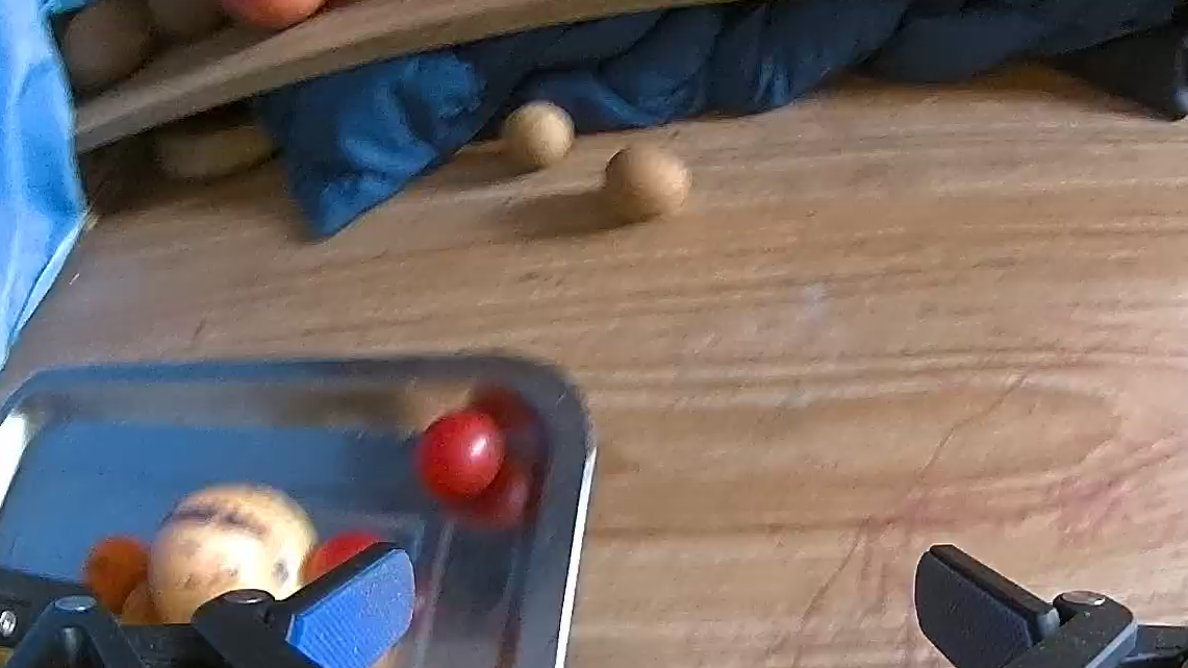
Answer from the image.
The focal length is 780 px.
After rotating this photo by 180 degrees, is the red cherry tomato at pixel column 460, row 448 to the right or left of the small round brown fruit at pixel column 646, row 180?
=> right
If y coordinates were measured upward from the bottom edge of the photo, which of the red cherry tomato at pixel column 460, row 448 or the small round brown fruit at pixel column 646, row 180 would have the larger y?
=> the small round brown fruit
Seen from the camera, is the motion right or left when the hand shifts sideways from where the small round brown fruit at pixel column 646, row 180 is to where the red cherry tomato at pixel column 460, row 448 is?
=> left
